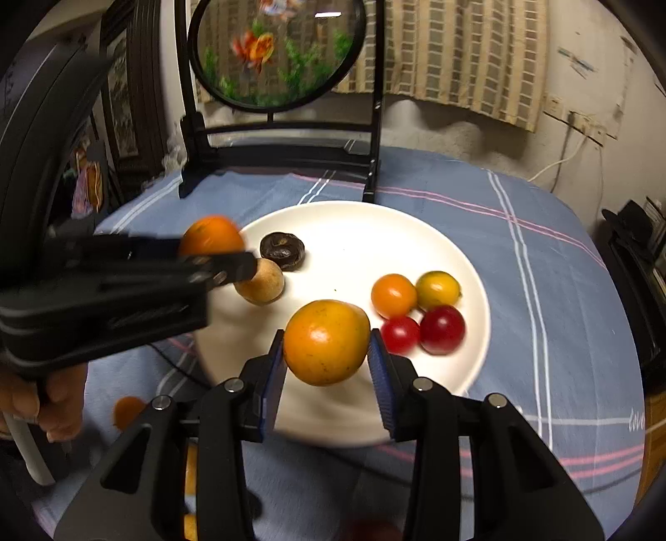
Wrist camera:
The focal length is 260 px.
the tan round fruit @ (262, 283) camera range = 8.4 inches
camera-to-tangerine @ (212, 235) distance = 5.4 inches
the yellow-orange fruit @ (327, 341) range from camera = 3.7 inches
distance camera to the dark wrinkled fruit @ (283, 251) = 9.7 inches
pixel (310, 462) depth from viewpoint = 5.4 inches
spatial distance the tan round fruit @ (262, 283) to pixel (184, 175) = 13.4 inches
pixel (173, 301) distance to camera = 3.0 inches
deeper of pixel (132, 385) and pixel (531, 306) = Pixel (531, 306)
